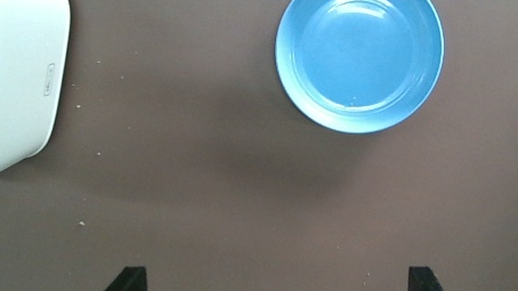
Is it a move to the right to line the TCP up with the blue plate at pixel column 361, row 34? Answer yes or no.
yes
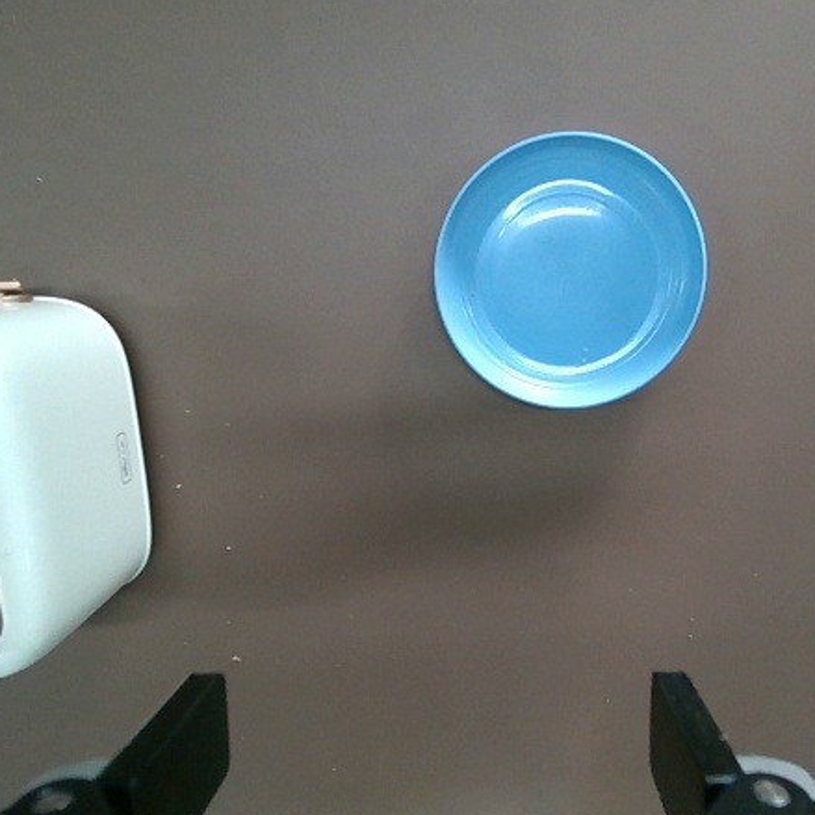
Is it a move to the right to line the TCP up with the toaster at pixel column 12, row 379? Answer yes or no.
no
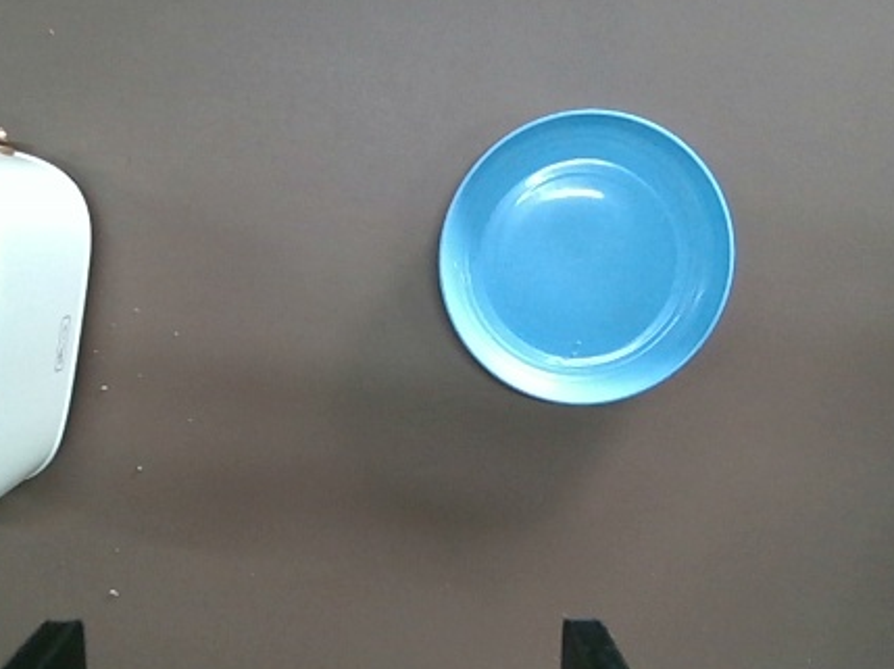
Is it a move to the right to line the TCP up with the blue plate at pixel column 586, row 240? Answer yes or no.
yes
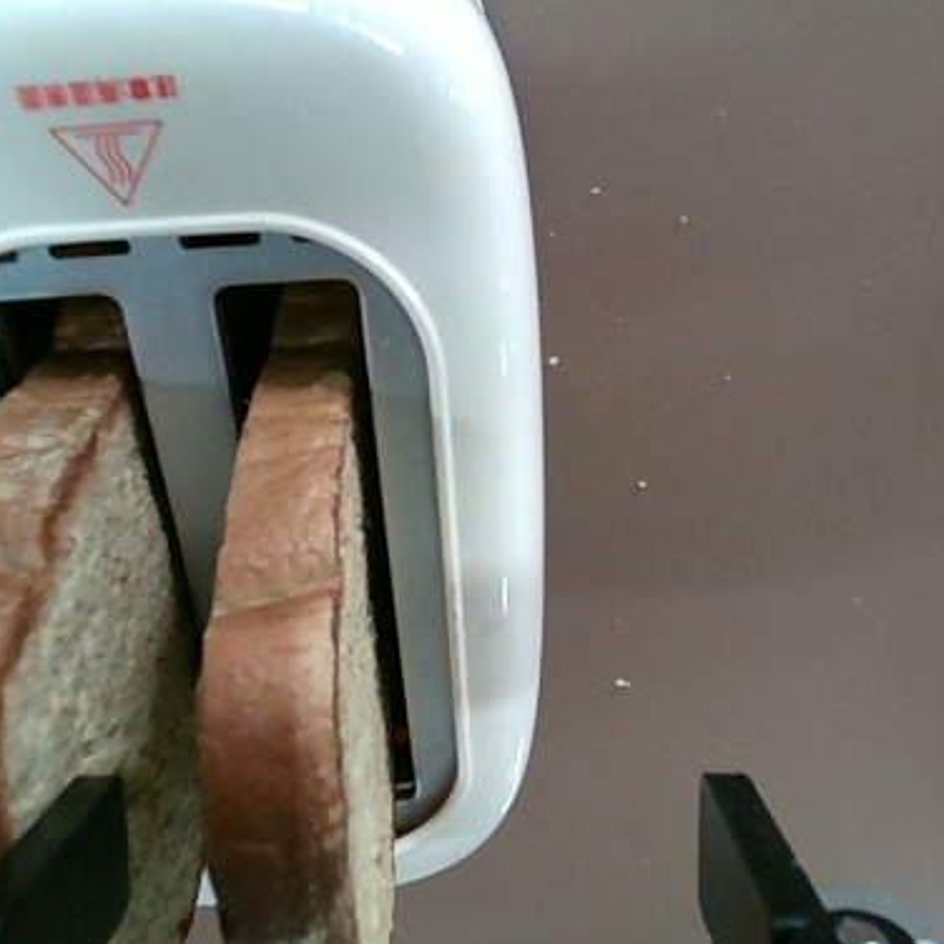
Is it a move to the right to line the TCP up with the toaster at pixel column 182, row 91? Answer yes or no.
no
